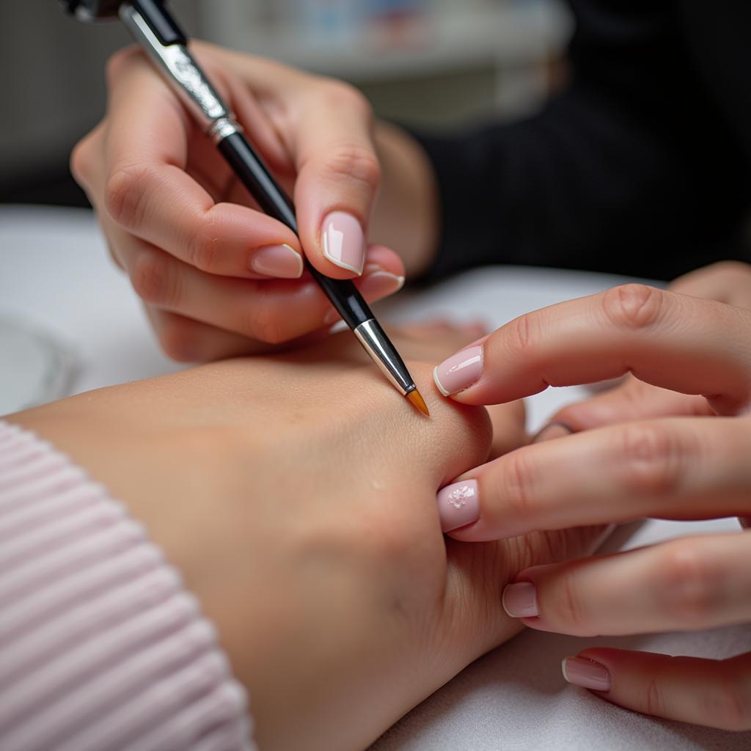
Of the black brush handle at (287, 217) and the surface at (280, 140), the shallower in depth is the black brush handle at (287, 217).
Measured from the camera, the silver ferrule on brush at (384, 355) is 0.273 m away.
Going straight from the black brush handle at (287, 217) to the surface at (280, 140) covers 0.057 m.
